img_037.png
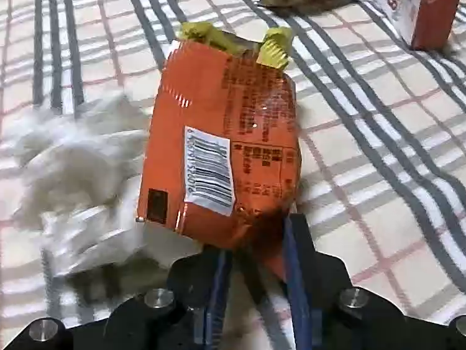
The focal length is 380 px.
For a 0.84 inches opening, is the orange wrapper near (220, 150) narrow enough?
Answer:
no
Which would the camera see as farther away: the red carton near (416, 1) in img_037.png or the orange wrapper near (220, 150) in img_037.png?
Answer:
the red carton
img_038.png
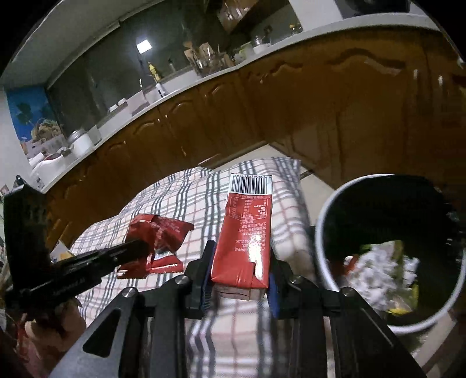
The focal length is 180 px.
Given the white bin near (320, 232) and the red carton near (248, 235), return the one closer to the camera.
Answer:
the red carton
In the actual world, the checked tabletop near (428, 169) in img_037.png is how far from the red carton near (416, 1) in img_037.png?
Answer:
4.6 inches
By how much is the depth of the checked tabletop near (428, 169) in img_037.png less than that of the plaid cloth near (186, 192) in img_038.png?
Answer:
9.0 inches
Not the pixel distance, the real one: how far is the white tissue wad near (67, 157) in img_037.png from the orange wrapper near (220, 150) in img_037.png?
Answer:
2.1 inches
